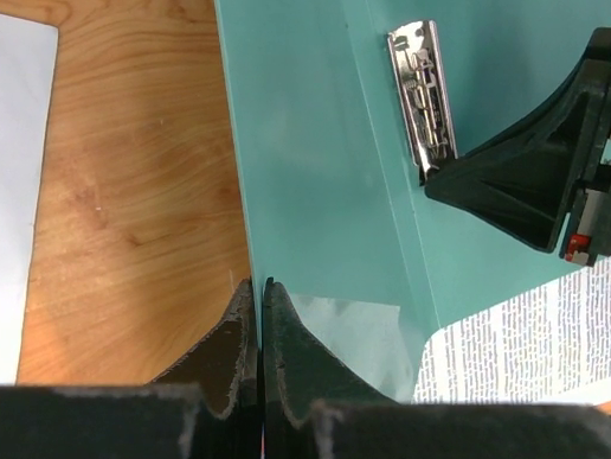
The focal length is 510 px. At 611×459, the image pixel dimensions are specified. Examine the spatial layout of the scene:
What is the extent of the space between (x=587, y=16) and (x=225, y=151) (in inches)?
9.72

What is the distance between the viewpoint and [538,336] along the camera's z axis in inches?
15.59

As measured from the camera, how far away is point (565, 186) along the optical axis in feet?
0.813

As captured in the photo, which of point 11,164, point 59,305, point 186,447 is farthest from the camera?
point 59,305

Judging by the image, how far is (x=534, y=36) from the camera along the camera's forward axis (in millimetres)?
329

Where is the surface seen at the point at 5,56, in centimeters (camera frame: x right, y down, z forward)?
(-15.0, -8.6, 24.3)

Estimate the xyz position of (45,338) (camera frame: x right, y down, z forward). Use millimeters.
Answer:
(-151, 63, 285)

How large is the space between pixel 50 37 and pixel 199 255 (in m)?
0.140

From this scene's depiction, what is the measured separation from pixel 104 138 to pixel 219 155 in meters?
0.063

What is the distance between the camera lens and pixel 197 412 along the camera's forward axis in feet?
0.112

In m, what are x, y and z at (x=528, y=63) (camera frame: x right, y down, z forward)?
(0.140, -0.104, 0.332)

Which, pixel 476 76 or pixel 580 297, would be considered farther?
pixel 580 297

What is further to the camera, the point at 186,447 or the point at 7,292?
the point at 7,292

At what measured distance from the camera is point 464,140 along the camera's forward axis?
0.332m

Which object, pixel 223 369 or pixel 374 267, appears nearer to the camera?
pixel 223 369

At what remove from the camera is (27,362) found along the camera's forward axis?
0.935 ft

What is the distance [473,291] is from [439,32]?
0.174 m

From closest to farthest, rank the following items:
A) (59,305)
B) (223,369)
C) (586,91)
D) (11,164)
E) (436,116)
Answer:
(223,369), (586,91), (11,164), (59,305), (436,116)

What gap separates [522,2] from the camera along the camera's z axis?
32.1 cm

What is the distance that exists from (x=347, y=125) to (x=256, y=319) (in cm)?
20.1

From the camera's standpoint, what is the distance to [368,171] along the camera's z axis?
1.019 feet

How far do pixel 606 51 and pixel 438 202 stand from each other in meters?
0.119

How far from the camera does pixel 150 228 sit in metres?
0.288
